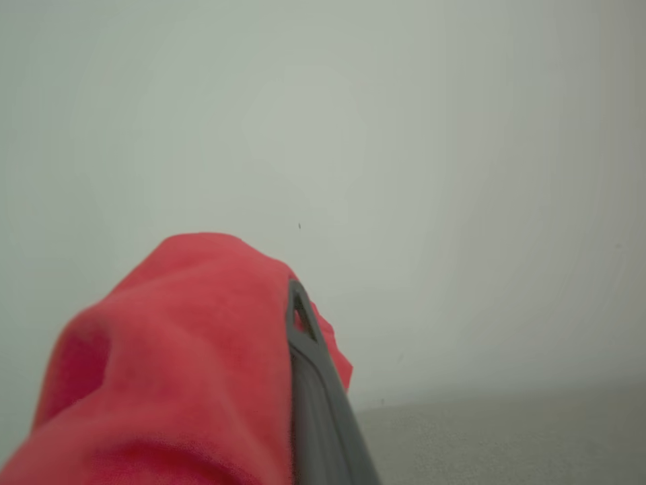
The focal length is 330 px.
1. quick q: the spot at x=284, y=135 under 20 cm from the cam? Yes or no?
no
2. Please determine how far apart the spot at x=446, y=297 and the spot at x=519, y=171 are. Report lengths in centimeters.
around 23 cm
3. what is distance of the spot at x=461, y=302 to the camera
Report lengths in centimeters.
around 58 cm
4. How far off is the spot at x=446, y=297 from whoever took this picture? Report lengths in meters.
around 0.58 m
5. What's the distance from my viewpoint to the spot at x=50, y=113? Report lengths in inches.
around 19 in
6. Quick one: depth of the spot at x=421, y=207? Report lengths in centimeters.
around 55 cm
